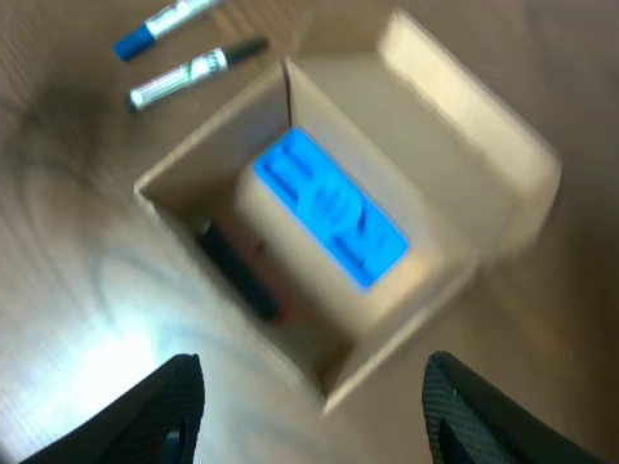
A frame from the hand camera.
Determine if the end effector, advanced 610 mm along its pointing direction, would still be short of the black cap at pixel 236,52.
no
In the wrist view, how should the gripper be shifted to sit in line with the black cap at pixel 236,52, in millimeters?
left by 73 mm; up by 61 mm
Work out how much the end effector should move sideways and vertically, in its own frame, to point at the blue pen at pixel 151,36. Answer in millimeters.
left by 154 mm; up by 75 mm
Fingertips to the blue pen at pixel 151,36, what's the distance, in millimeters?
398 mm
